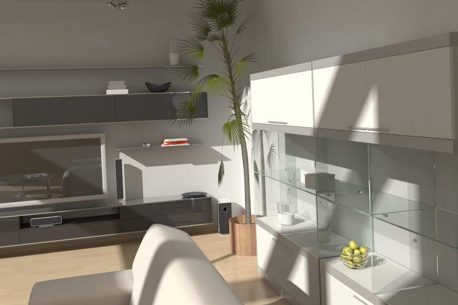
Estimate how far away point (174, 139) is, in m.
5.500
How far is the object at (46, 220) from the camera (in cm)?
503.0
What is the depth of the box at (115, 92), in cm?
531.4
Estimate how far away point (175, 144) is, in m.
5.513
